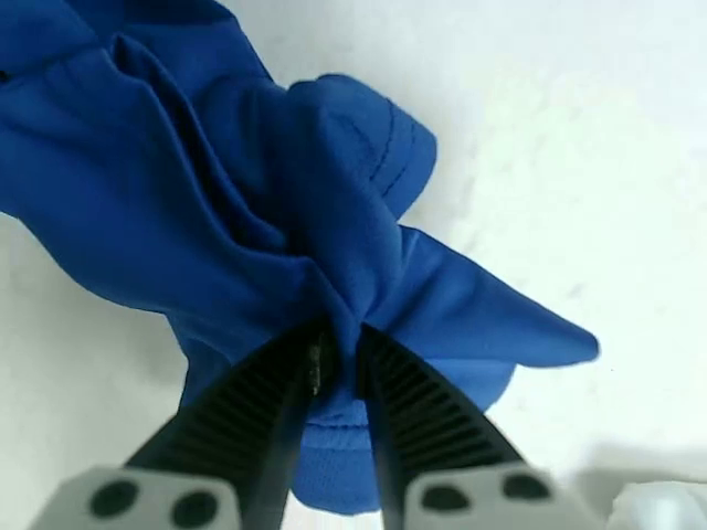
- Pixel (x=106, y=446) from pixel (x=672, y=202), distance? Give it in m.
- About 0.274 metres, straight-line.
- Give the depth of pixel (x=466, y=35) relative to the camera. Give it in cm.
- About 19.4 centimetres from the camera.
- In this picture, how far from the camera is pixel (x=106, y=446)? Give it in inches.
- The camera is 9.2 inches from pixel (x=106, y=446).
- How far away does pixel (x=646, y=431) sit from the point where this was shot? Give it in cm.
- Somewhere near 23.7 centimetres.
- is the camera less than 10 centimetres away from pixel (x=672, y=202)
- no
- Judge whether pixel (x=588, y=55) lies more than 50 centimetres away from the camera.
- no
